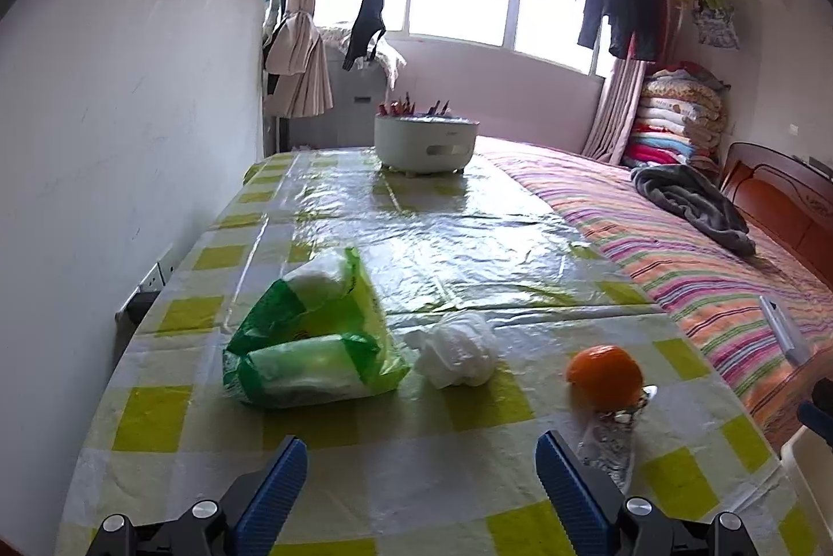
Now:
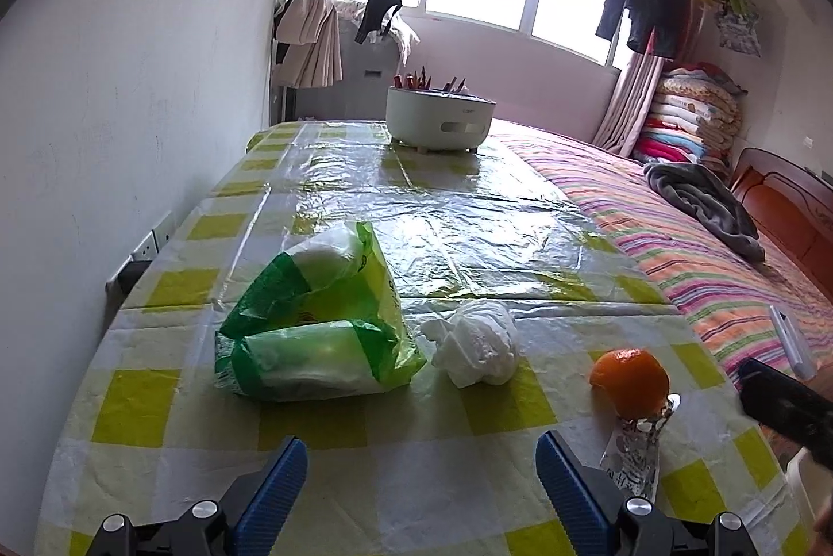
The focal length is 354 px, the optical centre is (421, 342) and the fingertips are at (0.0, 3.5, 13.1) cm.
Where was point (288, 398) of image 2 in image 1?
[287, 405]
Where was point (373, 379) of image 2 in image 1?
[361, 384]
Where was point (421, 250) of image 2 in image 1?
[408, 271]
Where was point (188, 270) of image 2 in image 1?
[194, 298]
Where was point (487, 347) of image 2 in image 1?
[462, 351]
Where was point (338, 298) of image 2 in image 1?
[330, 316]
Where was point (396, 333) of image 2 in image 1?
[379, 343]
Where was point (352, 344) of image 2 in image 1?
[341, 354]
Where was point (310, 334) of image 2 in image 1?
[305, 348]
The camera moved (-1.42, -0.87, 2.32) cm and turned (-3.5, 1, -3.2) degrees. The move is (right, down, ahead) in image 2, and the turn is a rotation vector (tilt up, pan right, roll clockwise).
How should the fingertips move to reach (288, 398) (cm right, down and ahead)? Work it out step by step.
Same point in image 1: (287, 405)
Lens distortion: small
Corrected for the turn = (287, 405) rotated by (3.5, -1, 3.2) degrees = (278, 376)
Parallax in y = 376 - 398 = -22 px
Pixels from centre = 376 - 342 = 34 px
Depth = (focal length × move down - pixels from centre × move ahead) / parallax = (354 × (-0.87) - 34 × 2.32) / (-22) = (-307.98 - 78.88) / (-22) = -386.86 / (-22) = 17.6 cm
Right of the camera ≈ -7.0 cm
Down from the camera ≈ 2.9 cm
From the fingertips = (right, down, depth) - fingertips = (-7.0, 2.9, 17.6) - (0.0, 3.5, 13.1) = (-7.0, -0.6, 4.5) cm
Between the fingers? no
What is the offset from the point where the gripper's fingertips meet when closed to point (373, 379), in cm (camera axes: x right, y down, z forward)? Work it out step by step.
Same point in image 1: (361, 384)
Lens distortion: small
Corrected for the turn = (361, 384) rotated by (3.5, -1, 3.2) degrees = (353, 359)
Parallax in x = 353 - 373 = -20 px
Pixels from centre = 353 - 421 = -68 px
Depth = (focal length × move right - pixels from centre × move ahead) / parallax = (354 × (-1.42) - (-68) × 2.32) / (-20) = (-502.68 - (-157.76)) / (-20) = -344.92 / (-20) = 17.2 cm
Right of the camera = (x - centre x) × depth / focal length = (373 - 421) × 17.2 / 354 = -2.3 cm
Down from the camera = (y - centre y) × depth / focal length = (379 - 342) × 17.2 / 354 = 1.8 cm
From the fingertips = (right, down, depth) - fingertips = (-2.3, 1.8, 17.2) - (0.0, 3.5, 13.1) = (-2.3, -1.7, 4.1) cm
Between the fingers? no
